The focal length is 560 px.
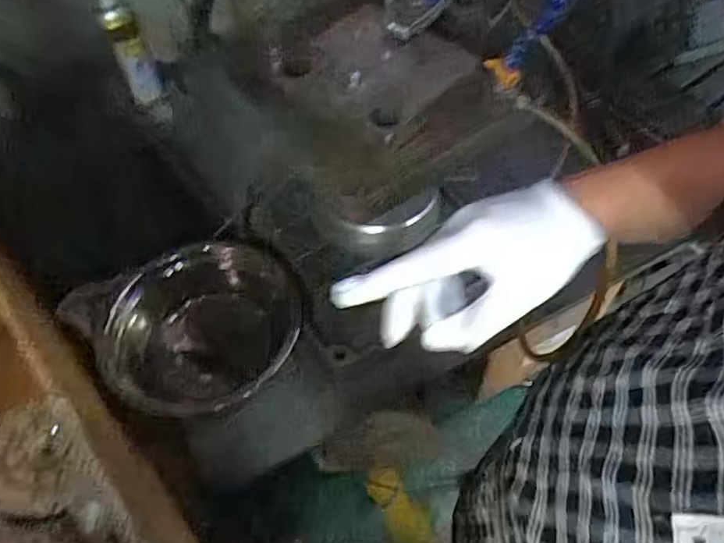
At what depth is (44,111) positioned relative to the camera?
1038 millimetres

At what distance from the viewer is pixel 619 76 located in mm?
897

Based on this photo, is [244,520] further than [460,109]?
Yes

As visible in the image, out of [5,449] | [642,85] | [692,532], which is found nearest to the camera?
[692,532]

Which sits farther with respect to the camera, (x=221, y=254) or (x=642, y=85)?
(x=642, y=85)

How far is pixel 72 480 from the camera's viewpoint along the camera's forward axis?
63.6cm

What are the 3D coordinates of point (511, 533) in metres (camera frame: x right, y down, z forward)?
(0.100, 0.174, 0.370)

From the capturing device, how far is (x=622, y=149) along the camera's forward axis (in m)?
0.96

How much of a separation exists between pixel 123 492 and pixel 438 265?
495 millimetres

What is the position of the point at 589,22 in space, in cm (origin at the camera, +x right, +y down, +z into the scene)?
(39.3, -43.1, 91.1)

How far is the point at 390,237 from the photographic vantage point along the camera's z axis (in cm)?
71.4

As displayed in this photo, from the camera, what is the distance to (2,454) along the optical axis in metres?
0.64

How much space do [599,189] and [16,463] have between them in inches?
25.42

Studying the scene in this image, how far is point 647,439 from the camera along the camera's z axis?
0.26 metres

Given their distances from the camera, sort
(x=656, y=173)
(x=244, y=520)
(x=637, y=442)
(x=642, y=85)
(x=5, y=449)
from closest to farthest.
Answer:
(x=637, y=442), (x=656, y=173), (x=5, y=449), (x=642, y=85), (x=244, y=520)

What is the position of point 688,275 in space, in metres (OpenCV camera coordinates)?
(0.195, 0.002, 0.316)

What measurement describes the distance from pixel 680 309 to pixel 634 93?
75.3cm

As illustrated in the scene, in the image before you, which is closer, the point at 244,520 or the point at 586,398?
the point at 586,398

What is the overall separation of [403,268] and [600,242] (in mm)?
130

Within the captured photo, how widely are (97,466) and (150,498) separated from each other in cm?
6.7

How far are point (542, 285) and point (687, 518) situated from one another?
15.9 centimetres

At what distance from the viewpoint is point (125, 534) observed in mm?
631

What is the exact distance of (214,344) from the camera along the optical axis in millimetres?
742
